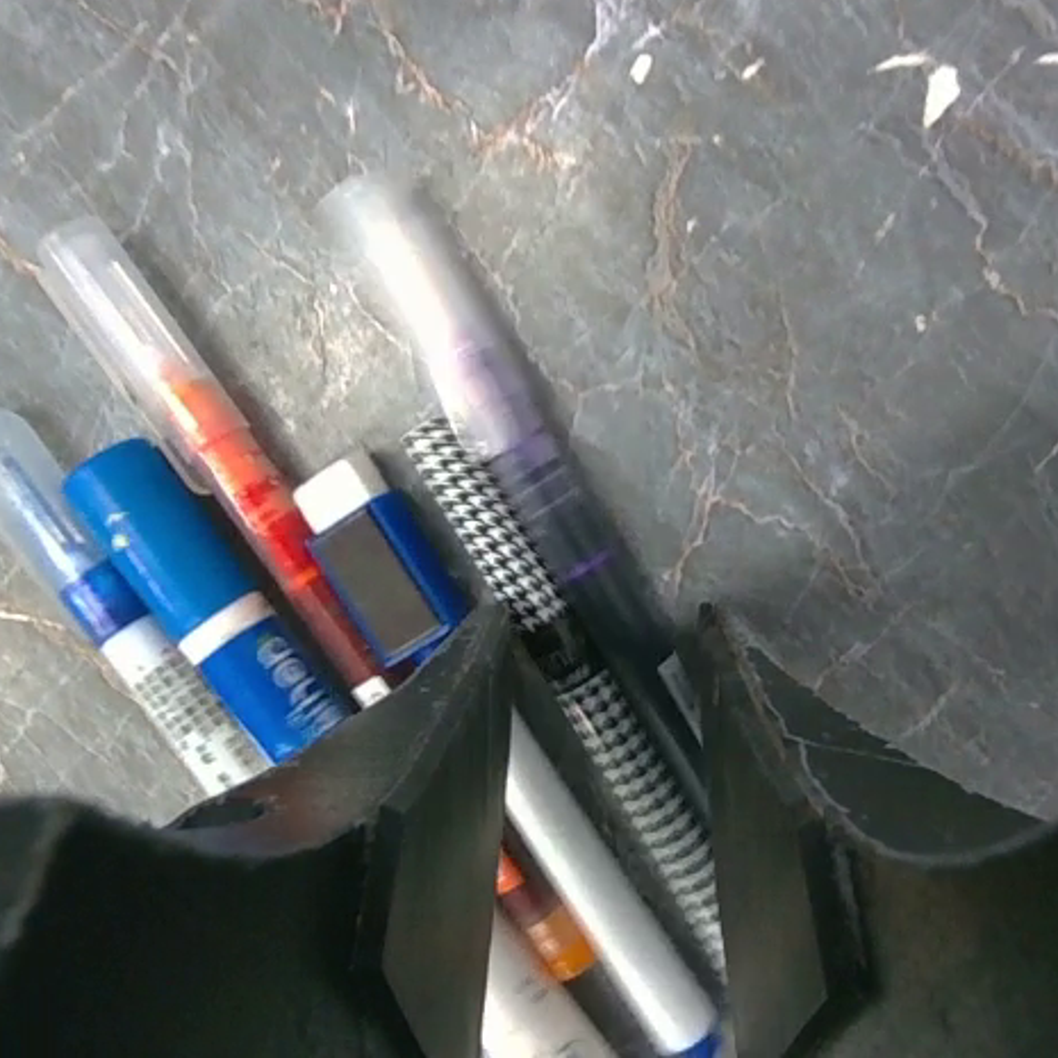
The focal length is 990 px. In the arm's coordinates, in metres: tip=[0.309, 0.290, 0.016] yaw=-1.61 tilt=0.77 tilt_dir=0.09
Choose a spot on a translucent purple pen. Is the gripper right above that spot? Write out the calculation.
Translucent purple pen: at (383, 217)
Spot straight below the gripper: (608, 620)
Error right in the image ~ -0.035 m
Error up in the image ~ 0.062 m
Image right, in the arm's axes = (cos(yaw), sin(yaw)) = (cos(-1.61), sin(-1.61)) = (-0.039, -0.999)
Image up, in the arm's axes = (-sin(yaw), cos(yaw)) = (0.999, -0.039)
Move = error right * image right + error up * image up = -0.035 * (-0.039, -0.999) + 0.062 * (0.999, -0.039) = (0.063, 0.033) m
Goal = tip + move = (0.309, 0.290) + (0.063, 0.033) = (0.372, 0.323) m
Length of the move = sqrt(0.063**2 + 0.033**2) = 0.071 m
Lined up (within 0.02 m)? 0.071 >= 0.02, so no
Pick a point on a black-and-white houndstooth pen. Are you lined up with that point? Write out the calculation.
Black-and-white houndstooth pen: at (638, 779)
Spot straight below the gripper: (608, 620)
Error right in the image ~ 0.004 m
Error up in the image ~ -0.026 m
Image right, in the arm's axes = (cos(yaw), sin(yaw)) = (cos(-1.61), sin(-1.61)) = (-0.039, -0.999)
Image up, in the arm's axes = (-sin(yaw), cos(yaw)) = (0.999, -0.039)
Move = error right * image right + error up * image up = 0.004 * (-0.039, -0.999) + (-0.026) * (0.999, -0.039) = (-0.026, -0.003) m
Goal = tip + move = (0.309, 0.290) + (-0.026, -0.003) = (0.283, 0.287) m
Length of the move = sqrt((-0.026)**2 + (-0.003)**2) = 0.026 m
Lined up (within 0.02 m)? 0.026 >= 0.02, so no
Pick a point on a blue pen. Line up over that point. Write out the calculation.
Blue pen: at (142, 513)
Spot straight below the gripper: (608, 620)
Error right in the image ~ -0.073 m
Error up in the image ~ 0.016 m
Image right, in the arm's axes = (cos(yaw), sin(yaw)) = (cos(-1.61), sin(-1.61)) = (-0.039, -0.999)
Image up, in the arm's axes = (-sin(yaw), cos(yaw)) = (0.999, -0.039)
Move = error right * image right + error up * image up = -0.073 * (-0.039, -0.999) + 0.016 * (0.999, -0.039) = (0.019, 0.072) m
Goal = tip + move = (0.309, 0.290) + (0.019, 0.072) = (0.328, 0.362) m
Length of the move = sqrt(0.019**2 + 0.072**2) = 0.074 m
Lined up already (within 0.02 m)? 0.074 >= 0.02, so no
